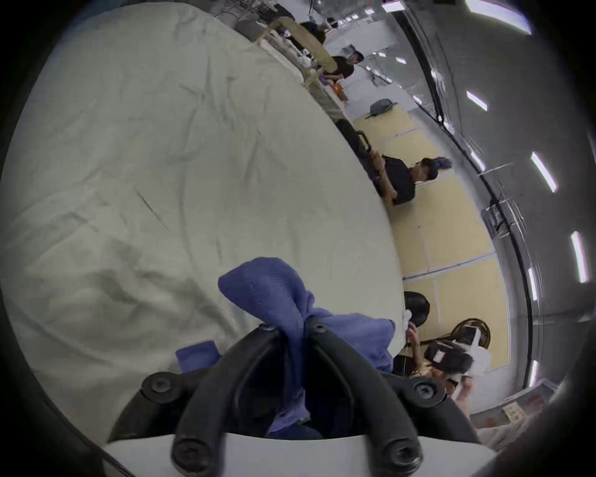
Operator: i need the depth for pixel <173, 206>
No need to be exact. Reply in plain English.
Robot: Maybe 14 centimetres.
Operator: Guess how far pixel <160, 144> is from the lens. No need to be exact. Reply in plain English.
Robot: It's roughly 14 centimetres from the lens.
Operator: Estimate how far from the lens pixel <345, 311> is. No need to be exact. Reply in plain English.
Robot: It's 35 centimetres away.
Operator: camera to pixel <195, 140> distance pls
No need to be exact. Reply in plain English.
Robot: I'd estimate 17 centimetres.
